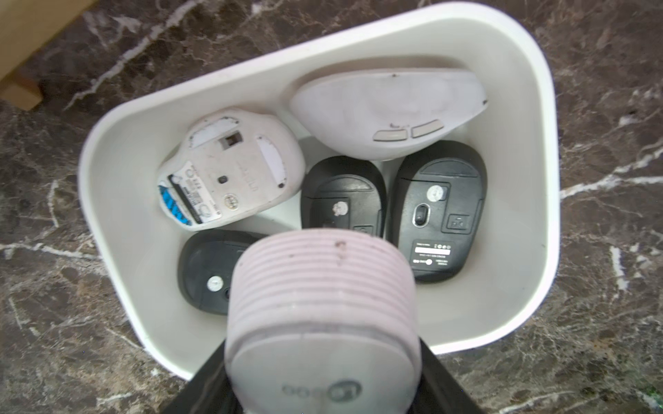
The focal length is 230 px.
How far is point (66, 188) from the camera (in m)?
0.195
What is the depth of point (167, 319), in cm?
16.1
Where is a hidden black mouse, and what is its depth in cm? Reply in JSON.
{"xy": [438, 194], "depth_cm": 14.7}
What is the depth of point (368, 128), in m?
0.120
